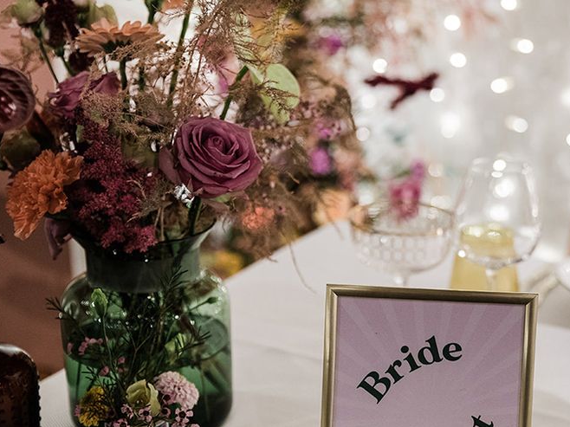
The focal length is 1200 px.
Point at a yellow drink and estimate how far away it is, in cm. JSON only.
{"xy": [483, 249], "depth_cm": 131.5}
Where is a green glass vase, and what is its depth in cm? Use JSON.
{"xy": [128, 298], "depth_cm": 107.2}
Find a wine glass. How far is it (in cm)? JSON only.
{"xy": [498, 215], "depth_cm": 140.3}
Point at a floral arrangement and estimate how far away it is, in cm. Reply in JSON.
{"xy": [139, 368], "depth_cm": 102.1}
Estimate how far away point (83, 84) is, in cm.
101.4
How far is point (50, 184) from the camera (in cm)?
99.1
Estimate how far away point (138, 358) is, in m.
1.02
